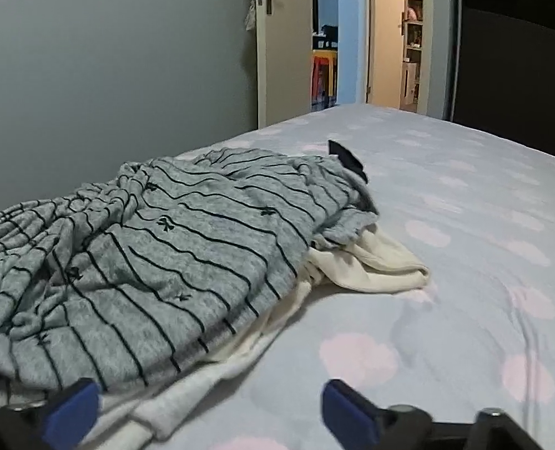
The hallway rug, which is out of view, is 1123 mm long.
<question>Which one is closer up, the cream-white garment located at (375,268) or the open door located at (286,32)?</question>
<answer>the cream-white garment</answer>
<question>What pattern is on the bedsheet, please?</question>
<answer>Pale pink spots</answer>
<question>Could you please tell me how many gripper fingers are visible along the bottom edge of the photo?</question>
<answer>Two gripper fingers are visible along the bottom edge.</answer>
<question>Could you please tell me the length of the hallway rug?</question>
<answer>The hallway rug is 1123 mm long.</answer>
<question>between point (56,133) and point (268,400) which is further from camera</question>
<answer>point (56,133)</answer>
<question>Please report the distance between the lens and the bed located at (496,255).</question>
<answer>56.4 centimetres</answer>
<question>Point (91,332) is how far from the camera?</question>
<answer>26.6 centimetres</answer>
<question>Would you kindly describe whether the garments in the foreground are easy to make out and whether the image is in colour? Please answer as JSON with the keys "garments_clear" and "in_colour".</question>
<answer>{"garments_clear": true, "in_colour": true}</answer>
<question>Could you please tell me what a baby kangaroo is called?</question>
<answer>A joey</answer>
